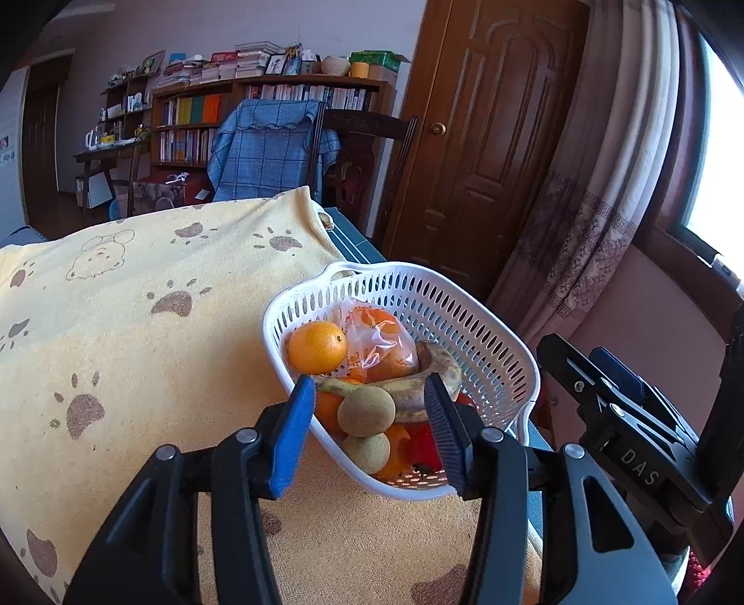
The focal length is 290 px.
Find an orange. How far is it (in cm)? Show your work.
Location: (316, 347)
Edge pixels: (316, 320), (316, 374)
Span in pixels = 374 − 320 = 54 px
True span ≈ 3.4 cm
Depth = focal length × true span ÷ span in pixels = 290 × 3.4 ÷ 54 = 18.3 cm
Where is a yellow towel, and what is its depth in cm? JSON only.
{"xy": [130, 326], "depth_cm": 19.8}
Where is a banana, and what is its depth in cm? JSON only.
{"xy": [407, 391], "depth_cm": 15.5}
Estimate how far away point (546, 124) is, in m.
1.006
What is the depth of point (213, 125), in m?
1.239
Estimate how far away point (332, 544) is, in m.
0.127
